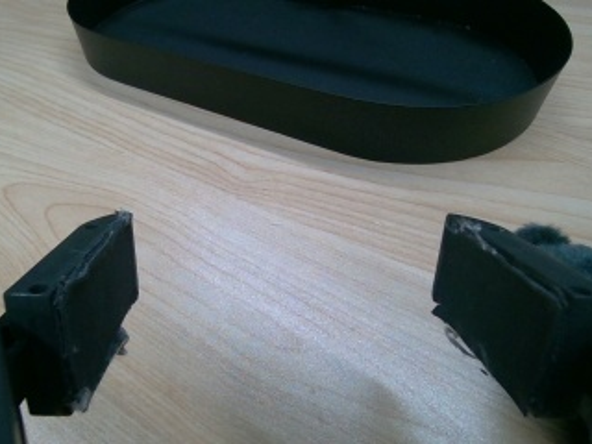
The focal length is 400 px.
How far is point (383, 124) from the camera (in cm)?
17.0
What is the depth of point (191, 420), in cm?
11.7
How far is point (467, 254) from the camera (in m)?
0.083
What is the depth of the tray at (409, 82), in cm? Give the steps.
Real size ≈ 21.8 cm
Opposite edges: (123, 81), (554, 81)
Size in pixels = 554 - 123 = 431 px
Distance = focal length * real size / size in pixels = 400 * 21.8 / 431 = 20.2 cm
